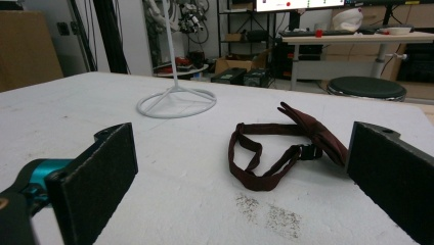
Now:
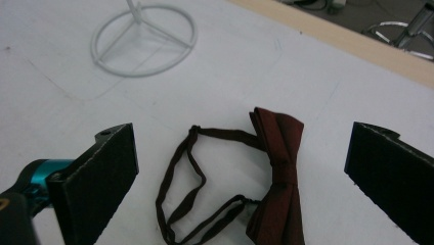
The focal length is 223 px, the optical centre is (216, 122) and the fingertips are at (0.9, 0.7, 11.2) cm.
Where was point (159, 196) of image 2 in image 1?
[230, 158]
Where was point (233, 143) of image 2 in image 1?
[270, 136]
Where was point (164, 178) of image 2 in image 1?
[228, 151]
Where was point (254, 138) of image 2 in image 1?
[285, 126]
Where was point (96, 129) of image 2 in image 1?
[155, 143]
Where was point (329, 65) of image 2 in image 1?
[313, 100]
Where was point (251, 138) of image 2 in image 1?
[283, 127]
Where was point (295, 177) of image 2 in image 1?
[327, 130]
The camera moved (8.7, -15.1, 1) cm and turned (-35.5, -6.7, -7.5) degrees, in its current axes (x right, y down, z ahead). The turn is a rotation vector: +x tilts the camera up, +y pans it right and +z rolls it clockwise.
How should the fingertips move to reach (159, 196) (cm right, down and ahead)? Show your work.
Match in image 1: (230, 158)
Lens distortion: small
With the camera's turn undone = (230, 158) rotated by (35.5, 6.7, 7.5) degrees = (265, 15)
Parallax in y = 15 - 196 = -181 px
Pixels from centre = 15 - 122 = -107 px
Depth = (focal length × move down - pixels from centre × move ahead) / parallax = (223 × (-15.1) - (-107) × 1) / (-181) = (-3367.3 - (-107)) / (-181) = -3260.3 / (-181) = 18.0 cm
Right of the camera = (x - centre x) × depth / focal length = (159 - 216) × 18.0 / 223 = -4.6 cm
Down from the camera = (y - centre y) × depth / focal length = (196 - 122) × 18.0 / 223 = 6.0 cm
From the fingertips = (right, down, depth) - fingertips = (-4.6, 6.0, 18.0) - (0.9, 0.7, 11.2) = (-5.5, 5.3, 6.8) cm
Between the fingers? no
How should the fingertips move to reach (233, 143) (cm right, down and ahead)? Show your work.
Match in image 1: (270, 136)
Lens distortion: small
With the camera's turn undone = (270, 136) rotated by (35.5, 6.7, 7.5) degrees = (319, -8)
Parallax in y = -8 - 143 = -151 px
Pixels from centre = -8 - 122 = -130 px
Depth = (focal length × move down - pixels from centre × move ahead) / parallax = (223 × (-15.1) - (-130) × 1) / (-151) = (-3367.3 - (-130)) / (-151) = -3237.3 / (-151) = 21.4 cm
Right of the camera = (x - centre x) × depth / focal length = (233 - 216) × 21.4 / 223 = 1.6 cm
Down from the camera = (y - centre y) × depth / focal length = (143 - 122) × 21.4 / 223 = 2.0 cm
From the fingertips = (right, down, depth) - fingertips = (1.6, 2.0, 21.4) - (0.9, 0.7, 11.2) = (0.7, 1.3, 10.2) cm
Between the fingers? no
